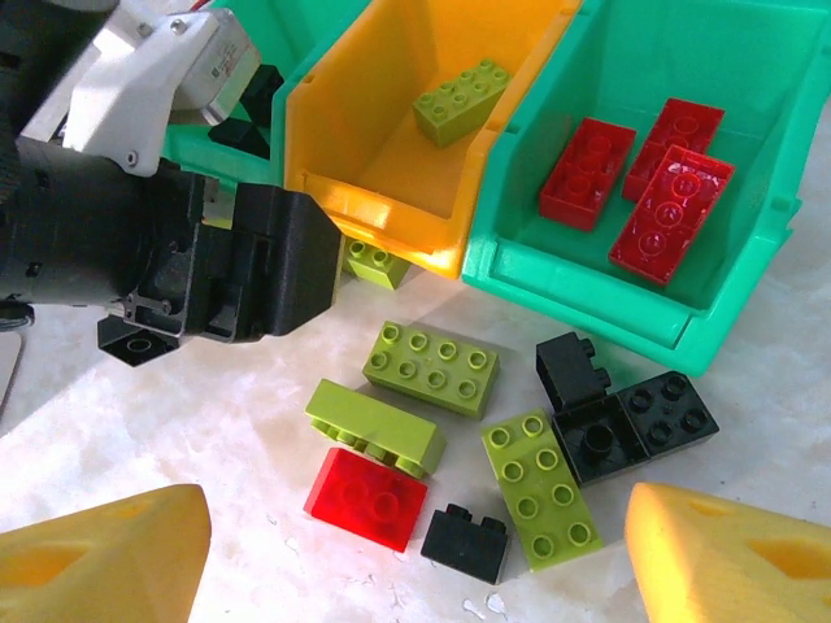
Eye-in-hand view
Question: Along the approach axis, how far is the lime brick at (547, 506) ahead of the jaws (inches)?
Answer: approx. 3.6 inches

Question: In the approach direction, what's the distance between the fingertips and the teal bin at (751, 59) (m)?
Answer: approx. 0.226 metres

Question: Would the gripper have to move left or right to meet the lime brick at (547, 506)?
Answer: right

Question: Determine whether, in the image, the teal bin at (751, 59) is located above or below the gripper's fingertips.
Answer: above

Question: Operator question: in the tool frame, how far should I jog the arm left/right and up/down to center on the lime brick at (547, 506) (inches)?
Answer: 2.2 inches to the right / 3.7 inches down

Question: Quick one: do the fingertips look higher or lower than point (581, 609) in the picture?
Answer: higher

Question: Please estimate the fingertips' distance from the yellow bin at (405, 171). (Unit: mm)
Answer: approx. 281 millimetres

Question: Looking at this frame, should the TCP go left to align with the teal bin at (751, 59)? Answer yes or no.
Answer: no

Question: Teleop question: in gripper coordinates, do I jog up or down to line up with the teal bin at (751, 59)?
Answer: up

